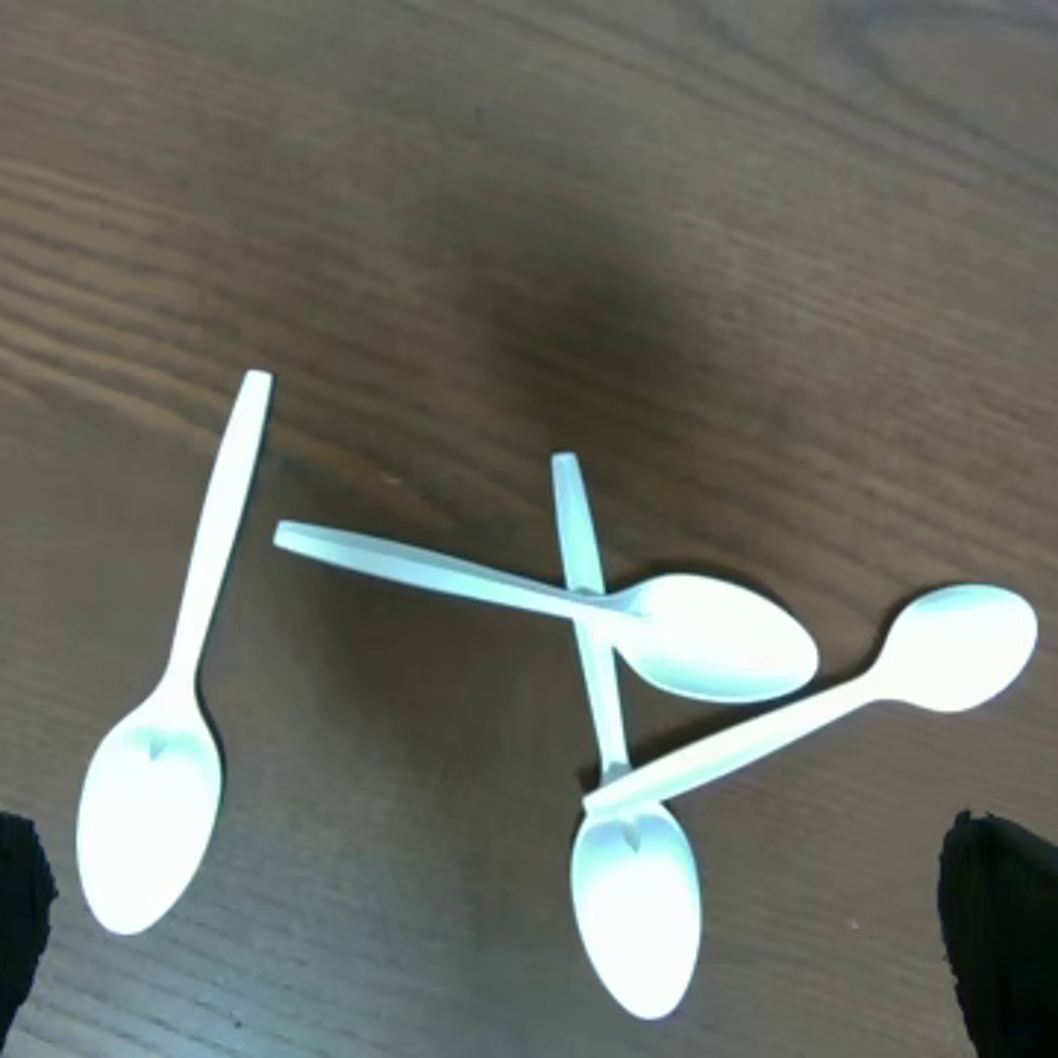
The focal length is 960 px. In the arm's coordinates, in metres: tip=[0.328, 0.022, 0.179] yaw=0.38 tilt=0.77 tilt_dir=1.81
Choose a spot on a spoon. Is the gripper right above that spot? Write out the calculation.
Spoon: pixel (154, 780)
Going straight down, the gripper lands at: (390, 846)
Error right in the image: about -0.066 m
Error up in the image: about 0.017 m
Image right, in the arm's axes = (cos(yaw), sin(yaw)) = (cos(0.38), sin(0.38)) = (0.929, 0.371)
Image up, in the arm's axes = (-sin(yaw), cos(yaw)) = (-0.371, 0.929)
Move = error right * image right + error up * image up = -0.066 * (0.929, 0.371) + 0.017 * (-0.371, 0.929) = (-0.068, -0.009) m
Goal = tip + move = (0.328, 0.022) + (-0.068, -0.009) = (0.260, 0.013) m
Length of the move = sqrt((-0.068)^2 + (-0.009)^2) = 0.069 m
Lined up (within 0.02 m)? 0.069 >= 0.02, so no
